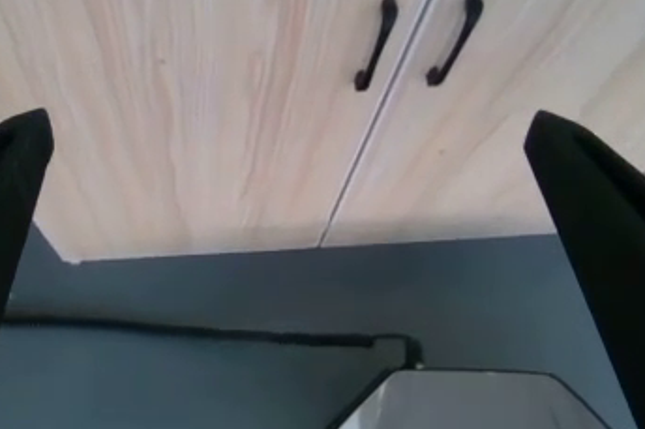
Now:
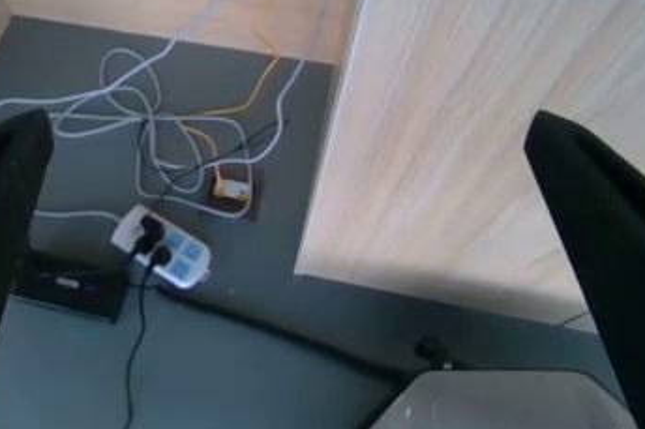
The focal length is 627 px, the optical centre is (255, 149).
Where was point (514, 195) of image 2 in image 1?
[164, 136]
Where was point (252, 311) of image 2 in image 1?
[30, 310]
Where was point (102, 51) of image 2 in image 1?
out of view
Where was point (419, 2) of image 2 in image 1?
out of view
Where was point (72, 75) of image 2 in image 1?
out of view
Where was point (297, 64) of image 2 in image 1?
hidden
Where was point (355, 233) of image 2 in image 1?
[72, 208]
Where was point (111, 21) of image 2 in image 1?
out of view
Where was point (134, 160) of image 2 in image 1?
out of view
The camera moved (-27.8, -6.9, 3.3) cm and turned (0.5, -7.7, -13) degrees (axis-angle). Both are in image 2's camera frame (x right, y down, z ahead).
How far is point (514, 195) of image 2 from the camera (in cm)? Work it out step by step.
Same point in image 1: (164, 136)
Lens distortion: small
Without the rotation = (164, 136) rotated by (-0.5, 7.7, 13) degrees = (253, 131)
Shift in x = 253 - 514 = -261 px
Pixels from centre = 253 - 255 = -2 px
Depth = (focal length * move right - pixels from centre * move ahead) / shift = (627 * (-27.8) - (-2) * 3.3) / (-261) = (-17430.6 - (-6.6)) / (-261) = -17424 / (-261) = 66.8 cm
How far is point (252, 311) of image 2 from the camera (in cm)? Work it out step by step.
Same point in image 1: (30, 310)
Lens distortion: small
Without the rotation = (30, 310) rotated by (-0.5, 7.7, 13) degrees = (91, 266)
Shift in x = 91 - 252 = -161 px
Pixels from centre = 91 - 255 = -164 px
Depth = (focal length * move right - pixels from centre * move ahead) / shift = (627 * (-27.8) - (-164) * 3.3) / (-161) = (-17430.6 - (-541.2)) / (-161) = -16889.4 / (-161) = 104.9 cm
